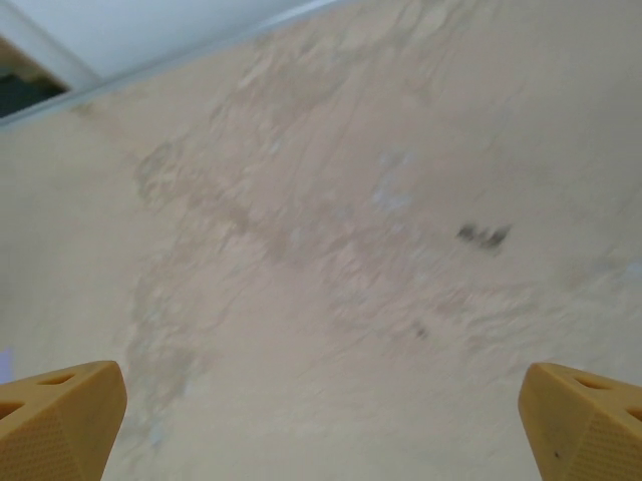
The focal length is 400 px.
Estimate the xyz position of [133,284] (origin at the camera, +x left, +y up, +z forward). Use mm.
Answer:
(173, -43, 368)

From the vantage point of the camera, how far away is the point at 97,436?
0.085 meters

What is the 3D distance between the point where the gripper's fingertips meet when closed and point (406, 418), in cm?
16.9

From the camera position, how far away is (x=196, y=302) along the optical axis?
33.1 cm

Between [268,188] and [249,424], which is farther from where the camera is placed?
[268,188]

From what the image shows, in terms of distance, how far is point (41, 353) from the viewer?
15.13 inches

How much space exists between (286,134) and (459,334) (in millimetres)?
226

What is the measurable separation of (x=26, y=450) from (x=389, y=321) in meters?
0.219

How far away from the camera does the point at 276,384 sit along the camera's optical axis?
0.277m

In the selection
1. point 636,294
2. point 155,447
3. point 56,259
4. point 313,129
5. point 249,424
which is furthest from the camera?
point 56,259

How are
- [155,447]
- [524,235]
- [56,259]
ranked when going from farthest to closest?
[56,259], [155,447], [524,235]

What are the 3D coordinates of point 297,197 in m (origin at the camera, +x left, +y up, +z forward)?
(0.018, 0.033, 0.329)

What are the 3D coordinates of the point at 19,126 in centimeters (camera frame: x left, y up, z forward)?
(44.5, 16.6, 58.3)

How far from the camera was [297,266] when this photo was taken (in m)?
0.306

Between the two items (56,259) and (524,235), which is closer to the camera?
(524,235)

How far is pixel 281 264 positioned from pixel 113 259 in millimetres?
192

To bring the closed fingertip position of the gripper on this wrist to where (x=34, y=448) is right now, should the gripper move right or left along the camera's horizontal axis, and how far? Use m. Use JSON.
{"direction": "left", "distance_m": 0.050}

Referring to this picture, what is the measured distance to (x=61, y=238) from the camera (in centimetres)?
43.9

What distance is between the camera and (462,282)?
0.253 metres

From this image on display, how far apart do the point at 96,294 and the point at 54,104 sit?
347 mm

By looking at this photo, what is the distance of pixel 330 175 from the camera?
324 millimetres

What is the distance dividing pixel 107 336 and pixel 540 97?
40.4 cm

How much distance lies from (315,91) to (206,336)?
0.776 ft

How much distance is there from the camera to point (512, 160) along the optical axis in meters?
0.268

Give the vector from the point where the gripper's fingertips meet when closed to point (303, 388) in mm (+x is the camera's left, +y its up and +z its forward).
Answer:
(11, -68, 175)

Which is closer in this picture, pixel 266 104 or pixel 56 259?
pixel 266 104

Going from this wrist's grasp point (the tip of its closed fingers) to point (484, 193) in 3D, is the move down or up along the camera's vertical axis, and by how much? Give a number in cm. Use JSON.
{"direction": "up", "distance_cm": 6.4}
